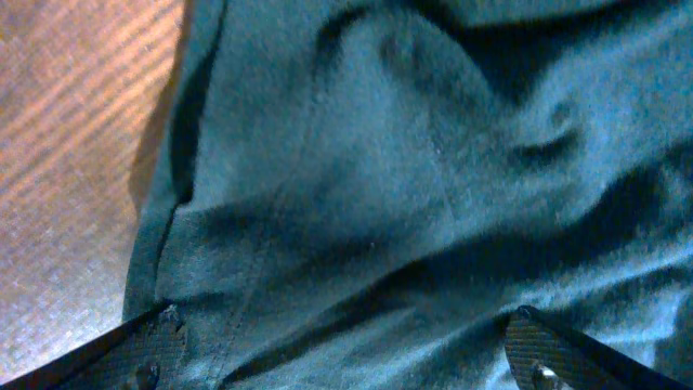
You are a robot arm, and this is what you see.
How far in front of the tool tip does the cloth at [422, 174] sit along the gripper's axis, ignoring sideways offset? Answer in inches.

The forward distance from the fingertips along the gripper's axis to the cloth at [422, 174] is 0.5 in.

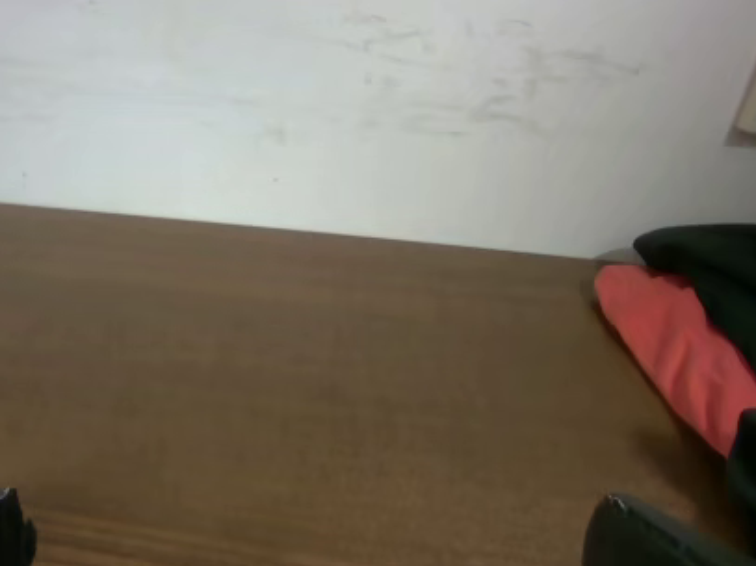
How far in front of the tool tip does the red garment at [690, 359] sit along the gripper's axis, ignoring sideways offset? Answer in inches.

The forward distance from the fingertips along the gripper's axis to the red garment at [690, 359] is 11.7 in.

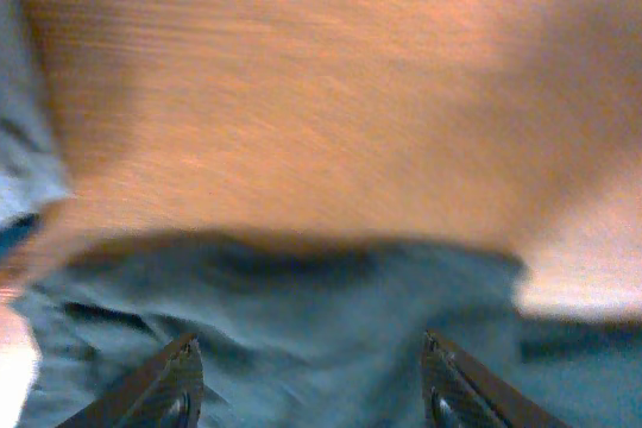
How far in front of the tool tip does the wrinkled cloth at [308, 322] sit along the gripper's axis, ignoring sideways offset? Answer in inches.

The forward distance from the fingertips along the gripper's axis to the wrinkled cloth at [308, 322] is 5.7 in.

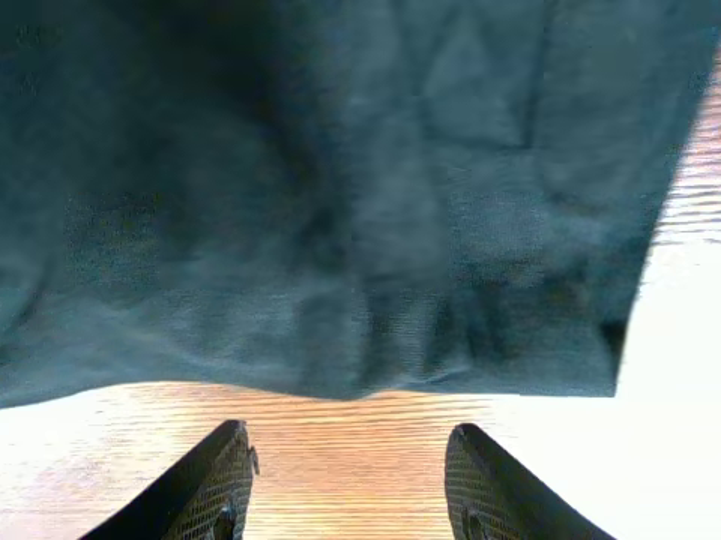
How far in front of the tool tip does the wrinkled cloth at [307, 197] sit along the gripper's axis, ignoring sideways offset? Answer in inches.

The forward distance from the fingertips along the gripper's axis to the wrinkled cloth at [307, 197] is 2.6 in.

